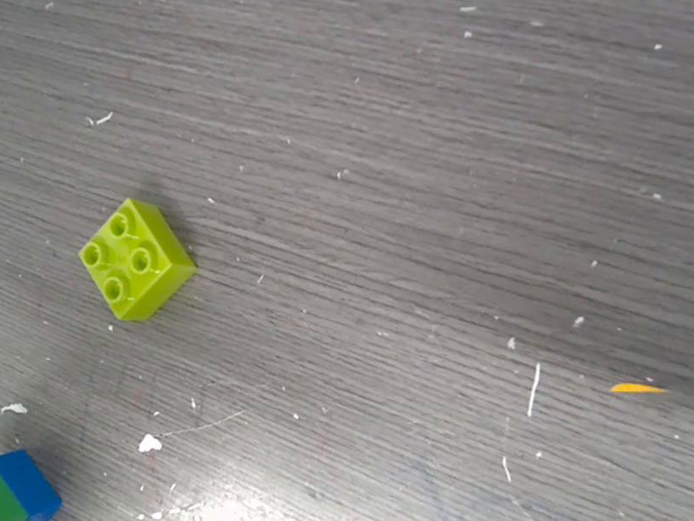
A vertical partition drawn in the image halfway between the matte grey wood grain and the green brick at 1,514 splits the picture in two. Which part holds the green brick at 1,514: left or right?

left

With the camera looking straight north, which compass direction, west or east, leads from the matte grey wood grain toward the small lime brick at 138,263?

west

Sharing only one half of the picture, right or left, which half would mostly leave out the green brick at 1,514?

right

